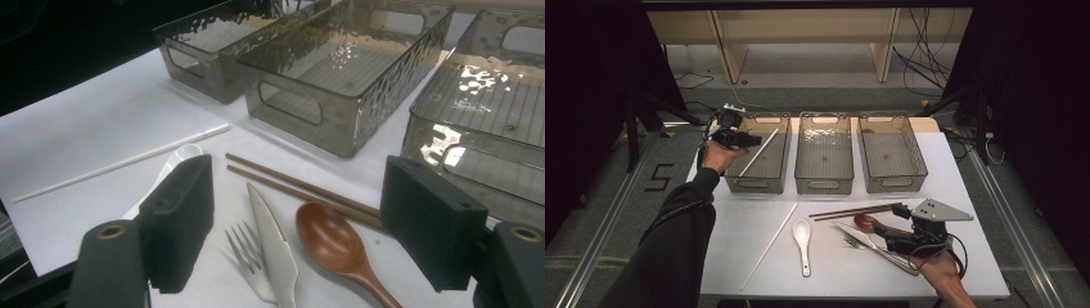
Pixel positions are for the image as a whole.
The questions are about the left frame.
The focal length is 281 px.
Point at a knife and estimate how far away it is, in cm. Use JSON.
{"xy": [274, 245], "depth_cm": 21.4}
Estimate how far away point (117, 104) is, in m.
0.423
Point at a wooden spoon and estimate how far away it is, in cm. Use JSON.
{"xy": [330, 239], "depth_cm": 20.8}
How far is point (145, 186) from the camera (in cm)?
29.5
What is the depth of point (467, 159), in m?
0.269
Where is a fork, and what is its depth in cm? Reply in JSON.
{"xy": [248, 252], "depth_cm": 22.8}
